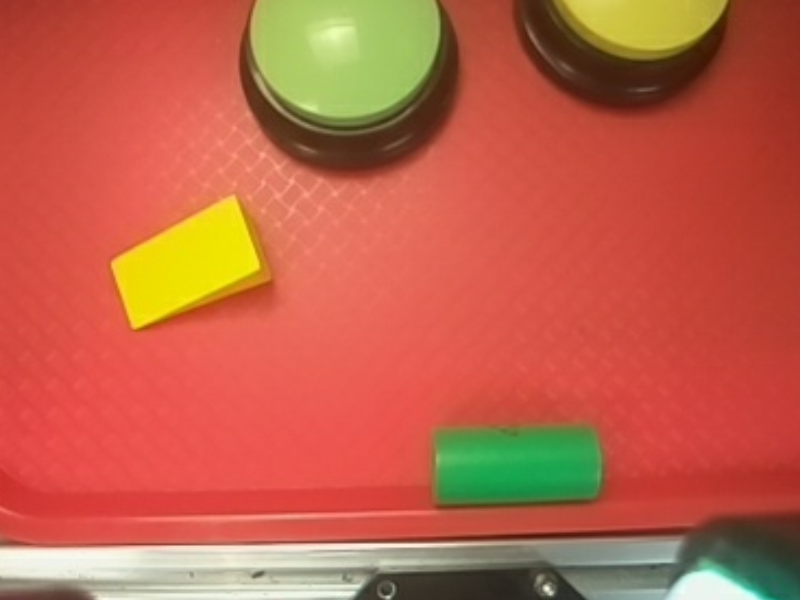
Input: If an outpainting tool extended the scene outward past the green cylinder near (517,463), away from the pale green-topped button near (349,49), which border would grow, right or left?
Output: right
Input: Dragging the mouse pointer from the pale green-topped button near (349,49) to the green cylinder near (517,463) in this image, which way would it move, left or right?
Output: right
